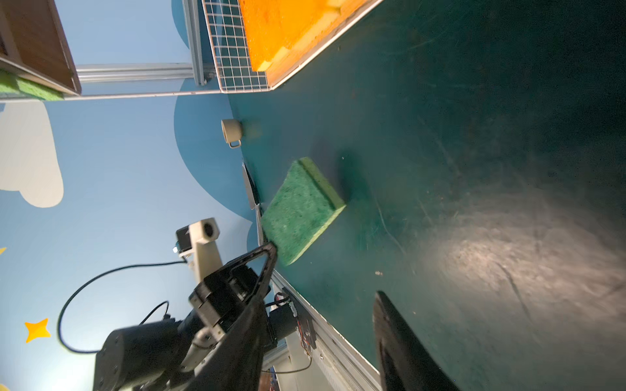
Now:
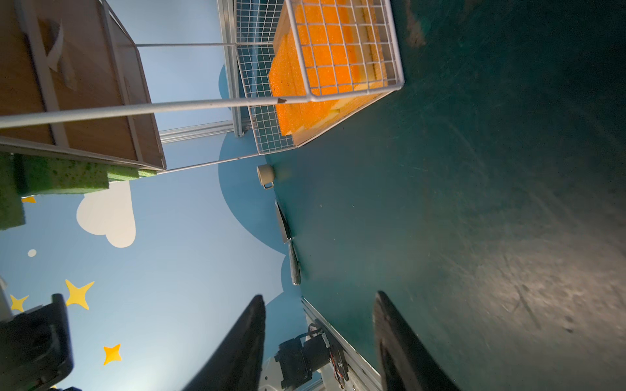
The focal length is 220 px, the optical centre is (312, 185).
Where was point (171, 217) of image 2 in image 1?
[113, 174]
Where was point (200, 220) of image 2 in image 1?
[150, 180]
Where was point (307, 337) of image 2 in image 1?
[273, 307]
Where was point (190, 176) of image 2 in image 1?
[137, 127]
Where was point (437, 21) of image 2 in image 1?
out of view
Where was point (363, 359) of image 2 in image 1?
[335, 330]
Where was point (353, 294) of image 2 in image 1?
[329, 263]
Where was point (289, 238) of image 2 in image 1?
[257, 204]
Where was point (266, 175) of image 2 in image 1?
[232, 131]
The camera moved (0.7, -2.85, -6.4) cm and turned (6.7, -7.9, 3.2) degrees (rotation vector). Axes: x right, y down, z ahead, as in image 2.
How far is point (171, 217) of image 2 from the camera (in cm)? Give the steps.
Match in image 1: (113, 174)
Lens distortion: small
Without the rotation = (113, 174) rotated by (-6.7, 7.9, -3.2) degrees = (162, 209)
Parallax in x = 162 - 171 = -9 px, too small to triangulate
Depth ≈ 83.3 cm
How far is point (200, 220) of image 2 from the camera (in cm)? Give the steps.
Match in image 1: (150, 180)
Lens distortion: small
Without the rotation = (150, 180) rotated by (-6.7, 7.9, -3.2) degrees = (193, 213)
Parallax in x = 193 - 200 = -7 px, too small to triangulate
Depth ≈ 85.8 cm
